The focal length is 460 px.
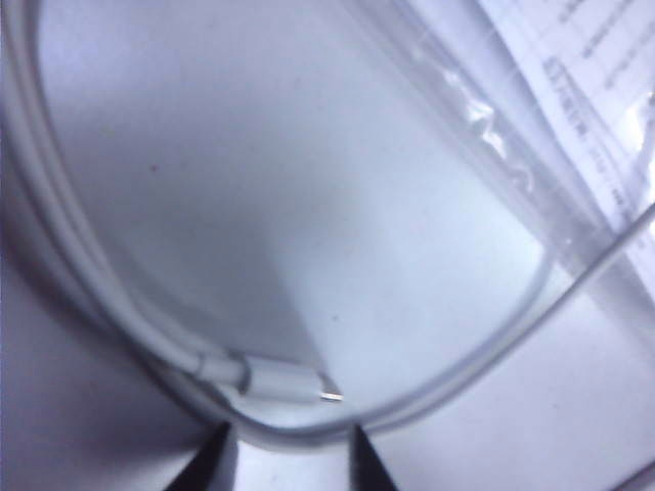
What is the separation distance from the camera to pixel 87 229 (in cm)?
8.4

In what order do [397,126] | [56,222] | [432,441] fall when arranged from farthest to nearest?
1. [432,441]
2. [397,126]
3. [56,222]

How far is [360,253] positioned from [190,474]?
5.5cm

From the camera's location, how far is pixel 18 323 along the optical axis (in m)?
0.083

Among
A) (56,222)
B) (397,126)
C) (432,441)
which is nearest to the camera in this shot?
(56,222)

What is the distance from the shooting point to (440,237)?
0.112 meters

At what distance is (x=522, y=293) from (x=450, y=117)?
0.054 m

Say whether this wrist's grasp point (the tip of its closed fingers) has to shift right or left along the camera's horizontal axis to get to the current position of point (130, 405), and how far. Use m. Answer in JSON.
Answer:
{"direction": "left", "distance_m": 0.032}

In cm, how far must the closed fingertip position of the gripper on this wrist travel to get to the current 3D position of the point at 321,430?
2.1

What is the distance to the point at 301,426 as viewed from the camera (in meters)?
0.111

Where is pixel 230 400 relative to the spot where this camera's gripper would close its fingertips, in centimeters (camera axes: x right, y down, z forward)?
(-1.4, -0.4, 0.7)

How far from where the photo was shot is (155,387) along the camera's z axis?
3.76 inches

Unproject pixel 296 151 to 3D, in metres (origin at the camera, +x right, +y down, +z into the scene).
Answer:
(-0.008, -0.019, 0.094)

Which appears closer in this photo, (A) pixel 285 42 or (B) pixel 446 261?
(A) pixel 285 42

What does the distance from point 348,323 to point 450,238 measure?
3.3 centimetres

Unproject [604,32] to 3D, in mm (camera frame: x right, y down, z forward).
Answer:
(63, -51, 110)

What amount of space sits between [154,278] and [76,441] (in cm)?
3.6

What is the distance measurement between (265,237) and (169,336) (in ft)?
0.090

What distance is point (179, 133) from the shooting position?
0.085 metres

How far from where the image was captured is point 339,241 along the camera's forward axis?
10.3 cm

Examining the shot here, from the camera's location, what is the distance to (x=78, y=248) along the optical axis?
0.083 m

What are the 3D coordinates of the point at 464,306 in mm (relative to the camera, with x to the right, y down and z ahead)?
(33, 15, 120)

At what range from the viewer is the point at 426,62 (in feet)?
0.322

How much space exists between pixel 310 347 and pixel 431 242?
38 mm

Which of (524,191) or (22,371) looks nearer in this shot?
(22,371)

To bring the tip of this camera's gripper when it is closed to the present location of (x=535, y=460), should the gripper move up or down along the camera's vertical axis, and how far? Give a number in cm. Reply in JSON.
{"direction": "down", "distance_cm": 3.0}
